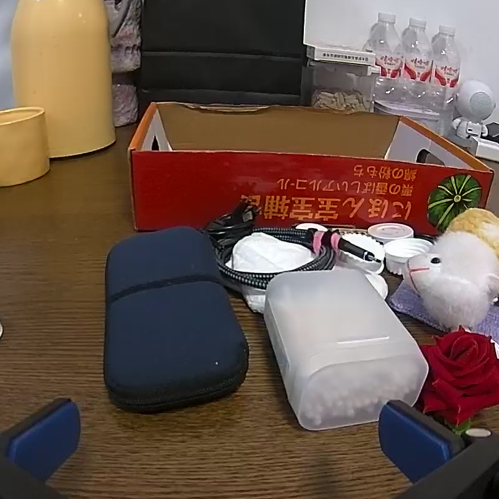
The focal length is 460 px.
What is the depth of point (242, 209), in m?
0.361
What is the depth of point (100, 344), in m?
0.262
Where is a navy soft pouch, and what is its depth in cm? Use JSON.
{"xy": [176, 344], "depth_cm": 22.5}
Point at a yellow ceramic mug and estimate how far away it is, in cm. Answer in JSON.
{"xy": [8, 143], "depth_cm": 45.7}
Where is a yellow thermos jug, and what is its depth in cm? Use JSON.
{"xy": [60, 31], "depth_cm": 47.9}
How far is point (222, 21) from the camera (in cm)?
62.3
